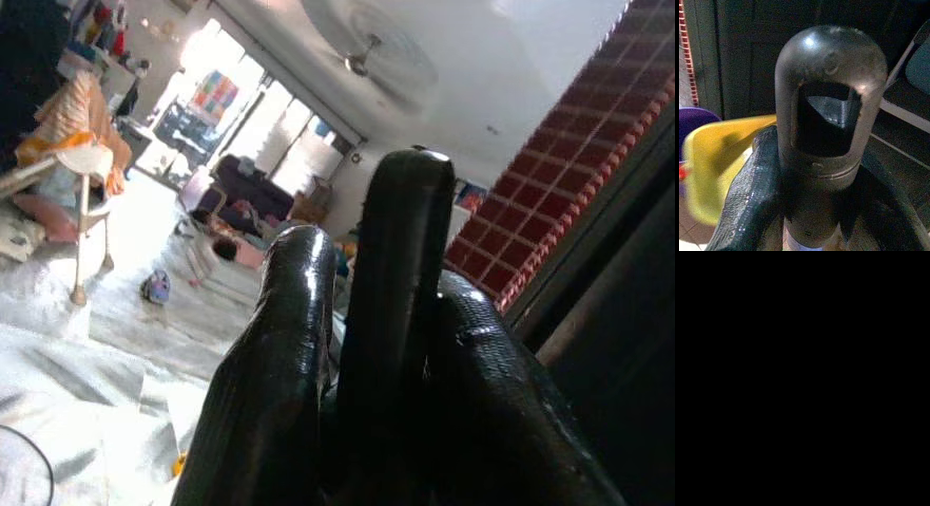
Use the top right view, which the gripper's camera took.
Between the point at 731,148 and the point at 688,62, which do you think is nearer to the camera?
the point at 731,148

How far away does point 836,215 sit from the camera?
7.3 centimetres

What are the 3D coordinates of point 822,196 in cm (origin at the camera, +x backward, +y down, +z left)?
(-6.5, 2.1, -0.5)

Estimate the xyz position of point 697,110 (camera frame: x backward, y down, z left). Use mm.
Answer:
(-812, -59, 424)

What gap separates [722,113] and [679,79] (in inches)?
9.95

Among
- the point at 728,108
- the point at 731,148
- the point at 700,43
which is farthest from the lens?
the point at 728,108

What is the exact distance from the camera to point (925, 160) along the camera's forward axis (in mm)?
943

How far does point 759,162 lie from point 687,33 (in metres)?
0.825

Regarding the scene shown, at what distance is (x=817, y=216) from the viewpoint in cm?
7.2

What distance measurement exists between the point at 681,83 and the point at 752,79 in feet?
1.064

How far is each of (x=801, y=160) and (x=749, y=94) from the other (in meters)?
0.993

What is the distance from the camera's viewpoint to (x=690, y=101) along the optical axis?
0.927 metres

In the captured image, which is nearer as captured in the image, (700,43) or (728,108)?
(700,43)

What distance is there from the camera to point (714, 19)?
2.314ft

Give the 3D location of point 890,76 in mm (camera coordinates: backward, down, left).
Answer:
(-1005, -225, -396)

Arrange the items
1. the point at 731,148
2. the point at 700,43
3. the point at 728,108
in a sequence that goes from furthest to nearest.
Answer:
the point at 728,108
the point at 700,43
the point at 731,148

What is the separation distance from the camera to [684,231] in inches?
29.53

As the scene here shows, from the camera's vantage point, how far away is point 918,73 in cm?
94.4

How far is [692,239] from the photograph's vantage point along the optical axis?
738 millimetres

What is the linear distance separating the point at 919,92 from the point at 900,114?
20.0cm

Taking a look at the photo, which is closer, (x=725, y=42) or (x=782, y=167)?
(x=782, y=167)

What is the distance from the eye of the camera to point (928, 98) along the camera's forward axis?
3.014 ft
